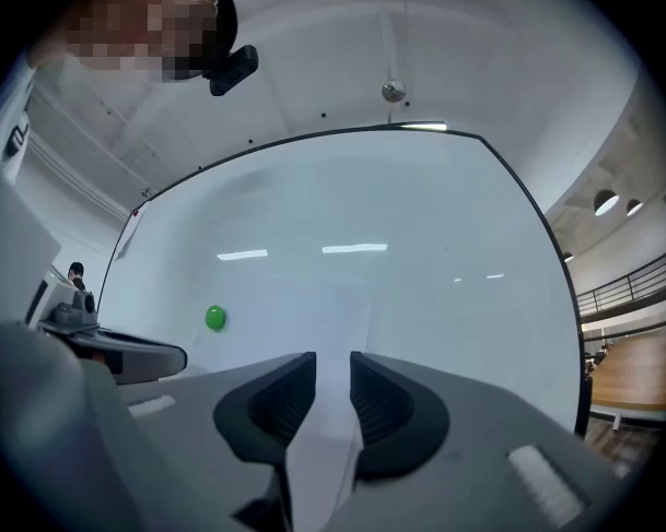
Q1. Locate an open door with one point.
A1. Can't see any open door

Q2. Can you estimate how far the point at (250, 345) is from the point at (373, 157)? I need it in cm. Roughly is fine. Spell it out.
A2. Thirty-three centimetres

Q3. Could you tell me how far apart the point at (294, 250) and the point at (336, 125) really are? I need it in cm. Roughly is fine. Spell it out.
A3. Two hundred twenty-six centimetres

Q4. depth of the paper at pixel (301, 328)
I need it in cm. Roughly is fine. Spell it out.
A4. Sixteen centimetres

